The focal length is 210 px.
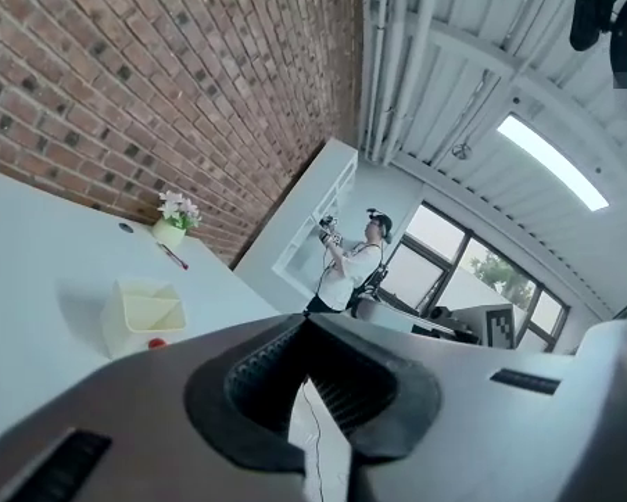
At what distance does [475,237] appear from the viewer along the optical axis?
2.71 metres

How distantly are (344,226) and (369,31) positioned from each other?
2.17 meters

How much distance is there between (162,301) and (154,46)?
68.3 centimetres

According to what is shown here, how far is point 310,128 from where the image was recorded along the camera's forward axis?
1.33 meters

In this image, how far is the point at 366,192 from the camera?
2745 millimetres

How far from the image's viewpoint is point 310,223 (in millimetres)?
1661

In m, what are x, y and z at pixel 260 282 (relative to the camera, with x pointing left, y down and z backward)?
(0.399, 0.241, -1.562)

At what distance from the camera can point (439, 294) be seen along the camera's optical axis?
269.7 centimetres

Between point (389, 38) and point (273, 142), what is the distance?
114.4cm

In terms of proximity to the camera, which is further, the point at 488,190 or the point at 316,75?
the point at 488,190

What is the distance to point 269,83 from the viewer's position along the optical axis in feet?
2.54

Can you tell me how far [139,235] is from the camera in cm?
60.8

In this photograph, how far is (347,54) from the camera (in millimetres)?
1053

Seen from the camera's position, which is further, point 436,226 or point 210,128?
point 436,226

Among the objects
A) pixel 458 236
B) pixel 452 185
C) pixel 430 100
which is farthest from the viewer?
pixel 458 236

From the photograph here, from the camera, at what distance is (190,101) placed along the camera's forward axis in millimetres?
553

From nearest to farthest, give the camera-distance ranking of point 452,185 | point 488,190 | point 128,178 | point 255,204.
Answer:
point 128,178 → point 255,204 → point 488,190 → point 452,185

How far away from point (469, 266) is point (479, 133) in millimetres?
1913

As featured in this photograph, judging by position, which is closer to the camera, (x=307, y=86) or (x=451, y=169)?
(x=307, y=86)

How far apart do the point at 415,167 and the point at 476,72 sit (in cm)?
156.3

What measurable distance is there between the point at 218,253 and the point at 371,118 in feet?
6.46

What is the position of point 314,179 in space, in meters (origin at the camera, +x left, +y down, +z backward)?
(-0.006, -0.556, -1.559)

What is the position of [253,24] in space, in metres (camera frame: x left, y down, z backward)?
(0.230, -0.834, -0.482)
